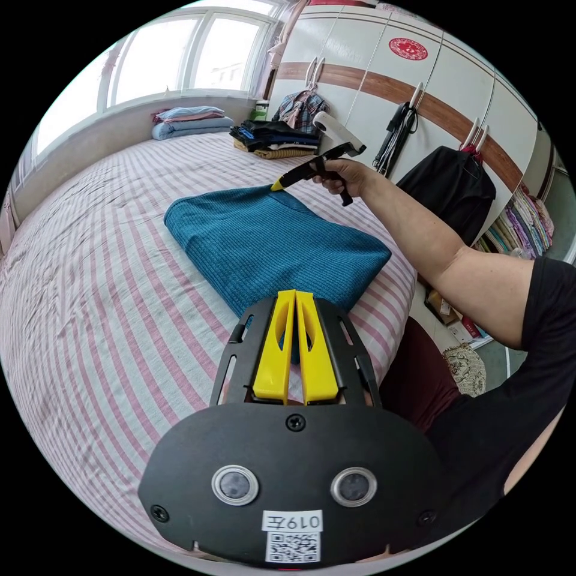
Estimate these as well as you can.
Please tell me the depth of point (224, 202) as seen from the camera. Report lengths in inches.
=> That's 12.2 in.
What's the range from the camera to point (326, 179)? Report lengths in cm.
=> 30.2 cm or so.
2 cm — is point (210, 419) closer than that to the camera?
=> Nope
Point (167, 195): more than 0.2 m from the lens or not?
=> Yep
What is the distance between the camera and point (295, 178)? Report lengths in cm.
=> Close to 31.8 cm.
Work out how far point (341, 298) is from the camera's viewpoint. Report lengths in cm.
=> Somewhere near 21.4 cm.
